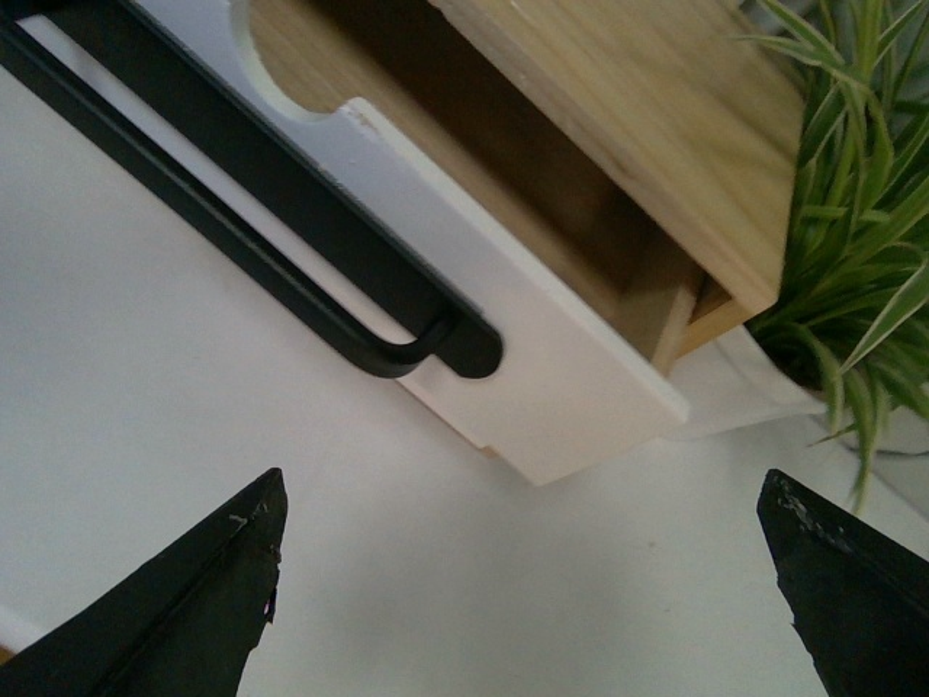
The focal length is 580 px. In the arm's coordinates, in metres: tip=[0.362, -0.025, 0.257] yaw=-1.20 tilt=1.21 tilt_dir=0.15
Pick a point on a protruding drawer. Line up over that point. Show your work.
Protruding drawer: at (559, 385)
Spot straight below the gripper: (229, 657)
Error right in the picture ~ 0.053 m
Error up in the picture ~ 0.065 m
Picture right, in the arm's axes = (cos(yaw), sin(yaw)) = (cos(-1.20), sin(-1.20)) = (0.362, -0.932)
Picture up, in the arm's axes = (-sin(yaw), cos(yaw)) = (0.932, 0.362)
Move = error right * picture right + error up * picture up = 0.053 * (0.362, -0.932) + 0.065 * (0.932, 0.362) = (0.080, -0.026) m
Goal = tip + move = (0.362, -0.025) + (0.080, -0.026) = (0.442, -0.051) m
Distance to move = sqrt(0.080**2 + (-0.026)**2) = 0.084 m
Already lined up (within 0.02 m)? 0.084 >= 0.02, so no
